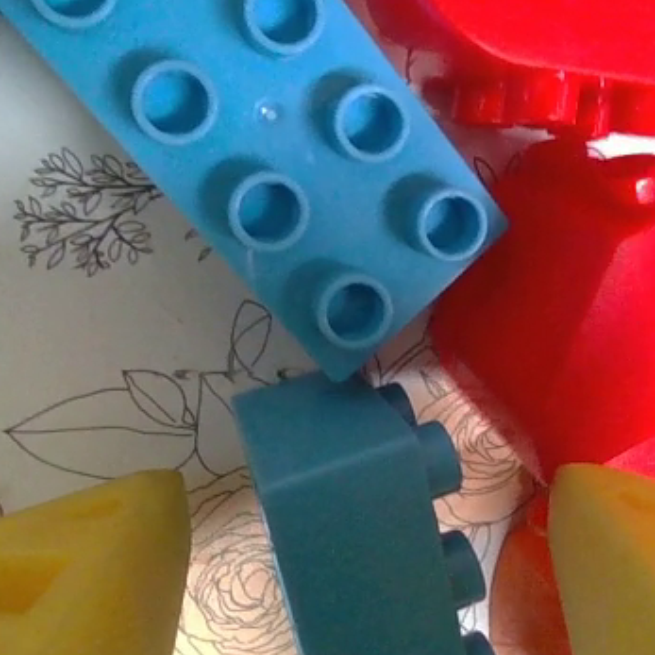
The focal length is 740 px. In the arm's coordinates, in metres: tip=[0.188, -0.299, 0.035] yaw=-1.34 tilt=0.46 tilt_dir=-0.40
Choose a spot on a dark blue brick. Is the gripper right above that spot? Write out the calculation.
Dark blue brick: pixel (350, 523)
Going straight down, the gripper lands at: (369, 500)
Gap right in the image ≈ -0.006 m
Gap up in the image ≈ 0.005 m (measured parallel to the ground, though from here the point appears below the landing spot)
Image right, in the arm's axes = (cos(yaw), sin(yaw)) = (cos(-1.34), sin(-1.34)) = (0.229, -0.973)
Image up, in the arm's axes = (-sin(yaw), cos(yaw)) = (0.973, 0.229)
Move = gap right × image right + gap up × image up = -0.006 × (0.229, -0.973) + 0.005 × (0.973, 0.229) = (0.003, 0.007) m
Goal = tip + move = (0.188, -0.299) + (0.003, 0.007) = (0.191, -0.292) m
Distance to move = √(0.003² + 0.007²) = 0.008 m
Lined up (within 0.02 m)? 0.008 < 0.02, so yes
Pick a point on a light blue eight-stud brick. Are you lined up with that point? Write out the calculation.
Light blue eight-stud brick: pixel (246, 138)
Going straight down, the gripper lands at: (369, 500)
Gap right in the image ≈ -0.014 m
Gap up in the image ≈ 0.045 m
Image right, in the arm's axes = (cos(yaw), sin(yaw)) = (cos(-1.34), sin(-1.34)) = (0.229, -0.973)
Image up, in the arm's axes = (-sin(yaw), cos(yaw)) = (0.973, 0.229)
Move = gap right × image right + gap up × image up = -0.014 × (0.229, -0.973) + 0.045 × (0.973, 0.229) = (0.041, 0.024) m
Goal = tip + move = (0.188, -0.299) + (0.041, 0.024) = (0.229, -0.275) m
Distance to move = √(0.041² + 0.024²) = 0.048 m
Lined up (within 0.02 m)? 0.048 ≥ 0.02, so no
